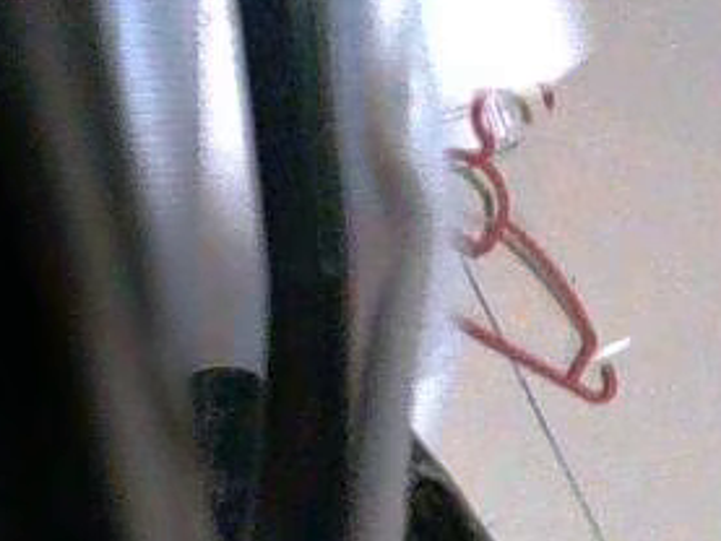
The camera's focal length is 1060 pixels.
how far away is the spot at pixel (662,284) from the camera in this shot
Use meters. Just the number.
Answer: 0.827
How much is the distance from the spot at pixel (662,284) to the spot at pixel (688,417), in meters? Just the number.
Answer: 0.100
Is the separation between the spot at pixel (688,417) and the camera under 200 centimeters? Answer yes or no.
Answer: yes
